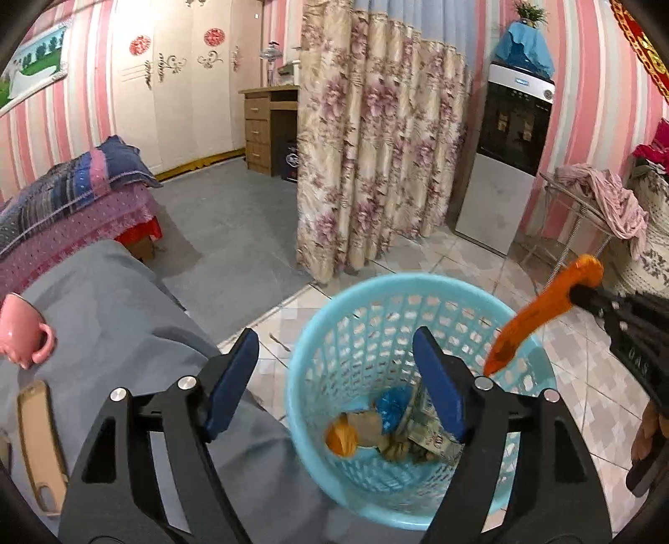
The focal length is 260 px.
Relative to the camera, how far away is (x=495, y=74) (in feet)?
2.635

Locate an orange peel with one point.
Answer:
(342, 437)

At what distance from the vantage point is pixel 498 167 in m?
1.036

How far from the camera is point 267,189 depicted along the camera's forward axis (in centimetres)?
175.6

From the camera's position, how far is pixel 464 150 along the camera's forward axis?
130.5 centimetres

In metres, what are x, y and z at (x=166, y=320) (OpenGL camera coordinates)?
(-0.177, -0.057, -0.227)

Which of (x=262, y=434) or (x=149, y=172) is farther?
(x=149, y=172)

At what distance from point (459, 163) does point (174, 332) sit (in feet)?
5.311

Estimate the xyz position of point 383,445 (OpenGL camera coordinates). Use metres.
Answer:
(0.070, -0.257, -0.300)

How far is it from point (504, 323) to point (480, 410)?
0.740 feet

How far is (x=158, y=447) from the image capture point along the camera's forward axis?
0.121 metres

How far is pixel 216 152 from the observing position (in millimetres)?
2295

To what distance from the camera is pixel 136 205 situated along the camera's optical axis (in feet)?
2.712

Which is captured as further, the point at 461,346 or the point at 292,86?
the point at 292,86

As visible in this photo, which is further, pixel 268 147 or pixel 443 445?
pixel 268 147

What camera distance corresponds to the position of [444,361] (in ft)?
0.284

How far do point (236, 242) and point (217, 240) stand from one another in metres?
0.108

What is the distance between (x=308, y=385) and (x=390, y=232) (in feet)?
2.974

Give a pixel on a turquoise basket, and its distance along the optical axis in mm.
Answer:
(318, 335), 221 mm
